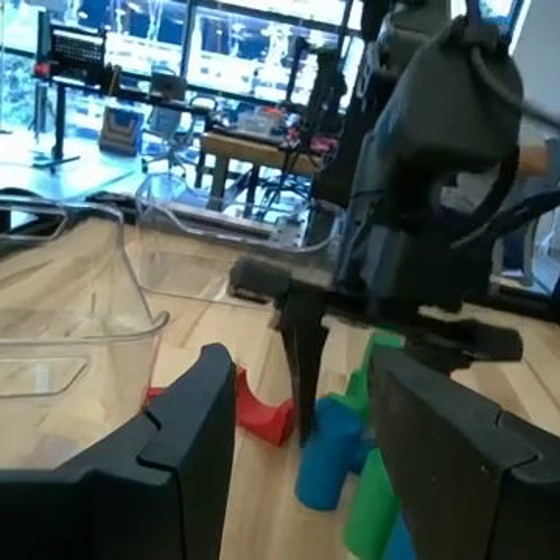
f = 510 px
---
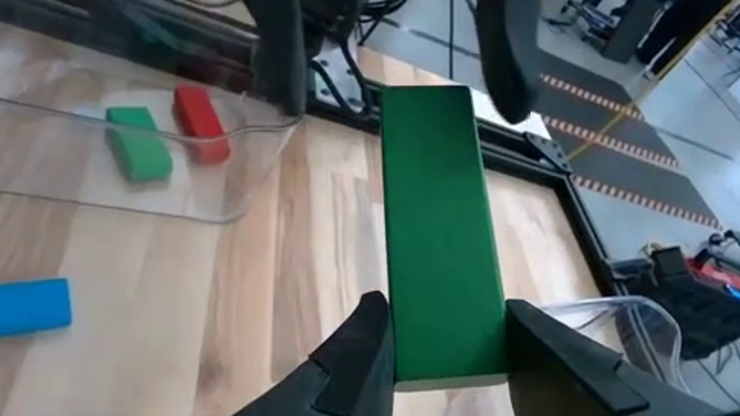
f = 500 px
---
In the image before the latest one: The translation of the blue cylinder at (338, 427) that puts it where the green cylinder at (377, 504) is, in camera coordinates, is 1.5 centimetres right, 3.2 centimetres down and 3.6 centimetres back.
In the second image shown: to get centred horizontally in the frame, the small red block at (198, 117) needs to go right.
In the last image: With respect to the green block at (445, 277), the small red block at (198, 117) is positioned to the left in the frame.
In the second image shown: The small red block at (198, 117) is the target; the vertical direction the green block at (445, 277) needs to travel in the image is up.
